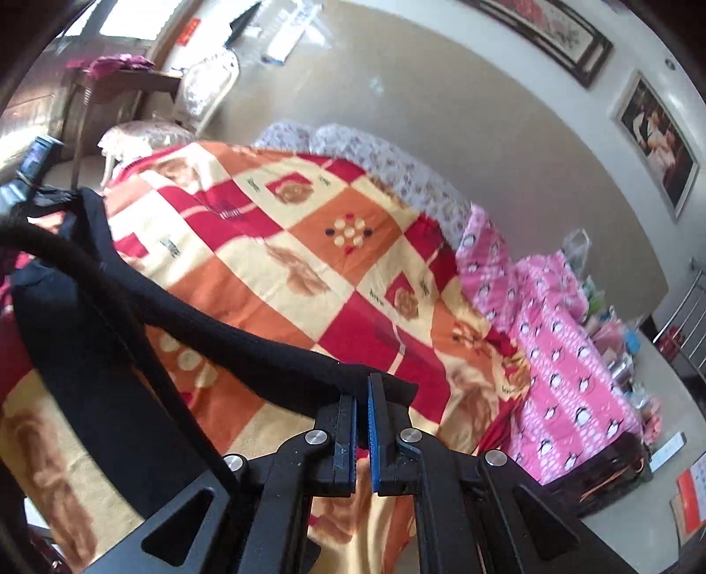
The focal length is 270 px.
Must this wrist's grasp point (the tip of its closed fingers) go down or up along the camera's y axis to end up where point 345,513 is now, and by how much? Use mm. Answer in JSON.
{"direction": "down", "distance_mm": 208}

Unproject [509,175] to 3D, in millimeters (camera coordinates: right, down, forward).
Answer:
(759, -673, 1054)

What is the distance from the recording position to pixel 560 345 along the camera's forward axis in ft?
2.449

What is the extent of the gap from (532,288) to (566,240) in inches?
17.83

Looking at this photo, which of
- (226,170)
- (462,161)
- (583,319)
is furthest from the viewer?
(462,161)

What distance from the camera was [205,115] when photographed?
110.1cm

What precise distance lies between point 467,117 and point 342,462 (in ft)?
4.743

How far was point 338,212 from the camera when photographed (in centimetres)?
81.8

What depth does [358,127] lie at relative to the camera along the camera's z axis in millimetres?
1156

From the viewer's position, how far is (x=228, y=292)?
1.334ft

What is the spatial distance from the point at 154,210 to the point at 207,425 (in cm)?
43.7

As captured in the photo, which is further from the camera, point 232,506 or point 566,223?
point 566,223

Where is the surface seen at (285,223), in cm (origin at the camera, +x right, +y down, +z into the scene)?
(-19.4, -25.0, 71.1)

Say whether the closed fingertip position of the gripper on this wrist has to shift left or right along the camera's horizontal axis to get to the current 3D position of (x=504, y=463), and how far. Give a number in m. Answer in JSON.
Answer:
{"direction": "right", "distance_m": 0.041}

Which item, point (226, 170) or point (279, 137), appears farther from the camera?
point (279, 137)

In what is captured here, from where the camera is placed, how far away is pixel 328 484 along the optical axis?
6.3 cm

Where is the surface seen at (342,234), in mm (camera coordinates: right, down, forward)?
(-39, -234, 790)

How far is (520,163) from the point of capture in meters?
1.003

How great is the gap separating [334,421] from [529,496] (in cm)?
6.8

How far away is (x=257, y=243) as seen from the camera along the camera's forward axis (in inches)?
19.39

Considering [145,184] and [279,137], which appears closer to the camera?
[145,184]

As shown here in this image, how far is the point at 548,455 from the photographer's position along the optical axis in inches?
21.31

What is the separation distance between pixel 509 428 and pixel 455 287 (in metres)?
0.560

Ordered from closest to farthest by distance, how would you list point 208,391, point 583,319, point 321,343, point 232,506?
point 232,506, point 208,391, point 321,343, point 583,319

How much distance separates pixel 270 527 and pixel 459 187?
140.8 cm

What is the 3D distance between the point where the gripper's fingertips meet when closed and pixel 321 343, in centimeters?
30.3

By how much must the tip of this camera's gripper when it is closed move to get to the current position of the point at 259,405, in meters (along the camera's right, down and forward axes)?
(-0.126, 0.085, 0.197)
